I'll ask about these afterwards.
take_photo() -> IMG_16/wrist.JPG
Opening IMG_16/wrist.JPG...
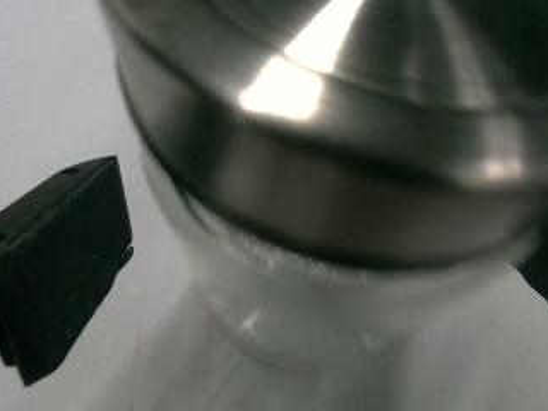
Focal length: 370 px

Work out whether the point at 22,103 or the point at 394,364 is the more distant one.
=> the point at 22,103
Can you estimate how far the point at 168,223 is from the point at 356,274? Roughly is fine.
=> 7cm
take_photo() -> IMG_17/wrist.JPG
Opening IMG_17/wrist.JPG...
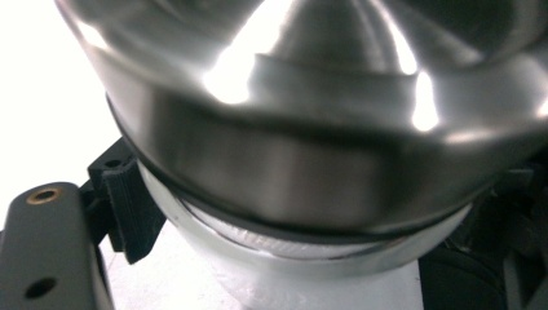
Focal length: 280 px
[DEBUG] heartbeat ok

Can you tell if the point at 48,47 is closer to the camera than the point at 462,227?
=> nope
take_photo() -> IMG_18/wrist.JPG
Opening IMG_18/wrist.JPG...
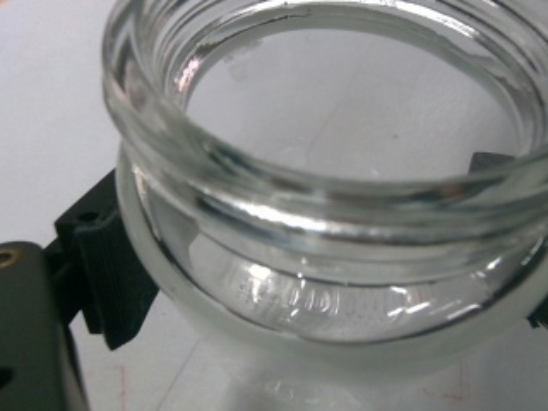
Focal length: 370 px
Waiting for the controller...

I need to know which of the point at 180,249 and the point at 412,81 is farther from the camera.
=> the point at 412,81
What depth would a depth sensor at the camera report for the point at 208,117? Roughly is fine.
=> 25cm
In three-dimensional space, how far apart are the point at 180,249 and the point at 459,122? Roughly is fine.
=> 22cm
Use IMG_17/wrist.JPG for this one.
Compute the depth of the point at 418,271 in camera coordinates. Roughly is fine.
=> 19cm
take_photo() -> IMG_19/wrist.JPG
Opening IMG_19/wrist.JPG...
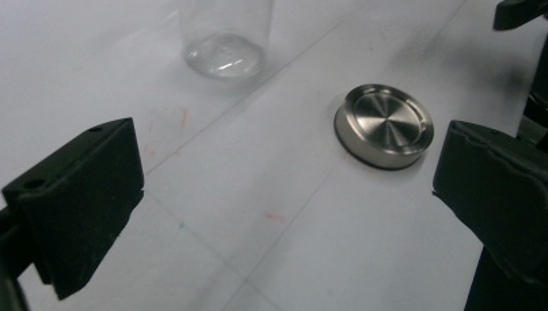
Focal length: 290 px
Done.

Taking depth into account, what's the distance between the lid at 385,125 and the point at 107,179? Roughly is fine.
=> 20cm
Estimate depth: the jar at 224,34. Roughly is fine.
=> 25cm
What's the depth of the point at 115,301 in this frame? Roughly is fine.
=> 15cm
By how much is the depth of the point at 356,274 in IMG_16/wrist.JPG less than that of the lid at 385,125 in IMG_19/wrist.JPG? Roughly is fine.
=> 10cm
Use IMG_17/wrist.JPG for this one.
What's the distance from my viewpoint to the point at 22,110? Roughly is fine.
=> 25cm
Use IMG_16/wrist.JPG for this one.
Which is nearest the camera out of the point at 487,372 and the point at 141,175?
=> the point at 487,372
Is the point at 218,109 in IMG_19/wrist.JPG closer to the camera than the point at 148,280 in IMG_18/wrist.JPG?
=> nope
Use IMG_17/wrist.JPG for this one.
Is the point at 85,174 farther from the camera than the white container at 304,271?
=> yep
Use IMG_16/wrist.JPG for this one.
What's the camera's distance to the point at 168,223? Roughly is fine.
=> 13cm
